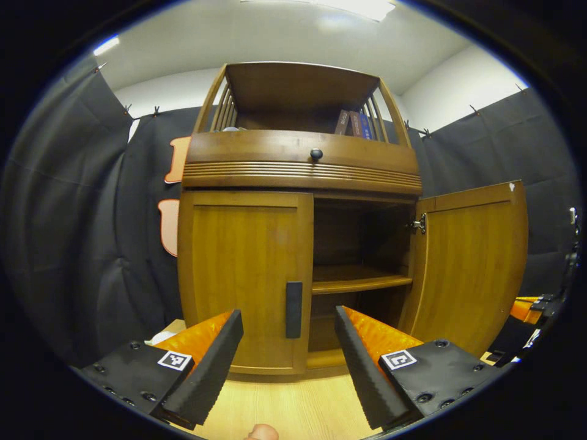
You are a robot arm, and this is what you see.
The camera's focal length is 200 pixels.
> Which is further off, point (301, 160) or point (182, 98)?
point (182, 98)
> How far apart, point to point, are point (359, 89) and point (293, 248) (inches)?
about 31.3 inches
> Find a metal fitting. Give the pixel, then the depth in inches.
(418, 224), 15.7 inches
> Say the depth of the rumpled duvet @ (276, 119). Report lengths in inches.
I can't tell, because I don't see any rumpled duvet.
